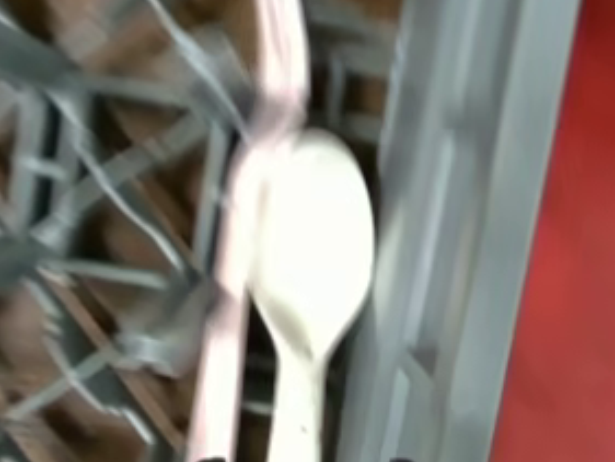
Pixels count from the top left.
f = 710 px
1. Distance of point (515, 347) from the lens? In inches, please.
Maybe 8.7 in.
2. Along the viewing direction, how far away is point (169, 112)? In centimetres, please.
20.4 cm from the camera.
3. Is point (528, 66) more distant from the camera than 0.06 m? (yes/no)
Yes.
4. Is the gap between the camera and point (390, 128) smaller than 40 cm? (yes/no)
Yes.
